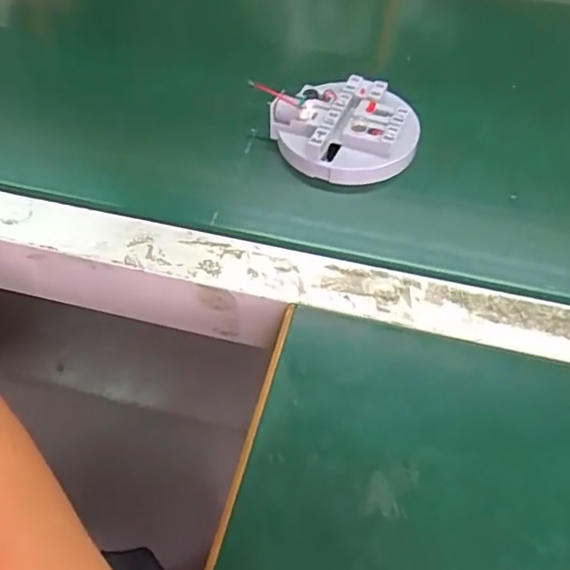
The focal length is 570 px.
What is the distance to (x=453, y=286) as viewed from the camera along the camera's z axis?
338 millimetres

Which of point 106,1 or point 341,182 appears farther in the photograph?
point 106,1

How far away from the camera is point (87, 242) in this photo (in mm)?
355

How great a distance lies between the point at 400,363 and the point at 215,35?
0.62 metres

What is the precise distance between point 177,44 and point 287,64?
0.19 meters

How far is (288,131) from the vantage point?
1.373ft

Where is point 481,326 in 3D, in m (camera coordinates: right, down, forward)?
(0.111, 0.024, 0.321)

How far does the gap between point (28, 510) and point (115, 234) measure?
18.2 cm

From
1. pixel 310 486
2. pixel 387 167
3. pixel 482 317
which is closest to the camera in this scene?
pixel 310 486

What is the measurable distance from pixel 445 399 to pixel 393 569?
0.09 metres

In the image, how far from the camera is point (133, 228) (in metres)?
0.36

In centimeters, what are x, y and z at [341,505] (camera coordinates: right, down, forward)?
(2.6, 10.3, 26.4)

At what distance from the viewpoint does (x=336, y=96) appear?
1.397 ft

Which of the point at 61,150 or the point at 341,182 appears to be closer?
the point at 341,182

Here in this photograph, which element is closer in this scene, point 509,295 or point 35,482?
point 35,482

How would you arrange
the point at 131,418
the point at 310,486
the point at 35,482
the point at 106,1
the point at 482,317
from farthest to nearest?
the point at 131,418 → the point at 106,1 → the point at 482,317 → the point at 310,486 → the point at 35,482

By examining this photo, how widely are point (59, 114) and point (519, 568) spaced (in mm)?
1092

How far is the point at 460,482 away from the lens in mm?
268

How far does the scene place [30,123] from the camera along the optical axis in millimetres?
1134

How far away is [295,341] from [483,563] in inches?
5.37

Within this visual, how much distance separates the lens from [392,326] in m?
0.32

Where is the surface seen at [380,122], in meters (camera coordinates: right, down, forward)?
(0.069, -0.118, 0.411)

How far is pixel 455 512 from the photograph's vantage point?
0.26m
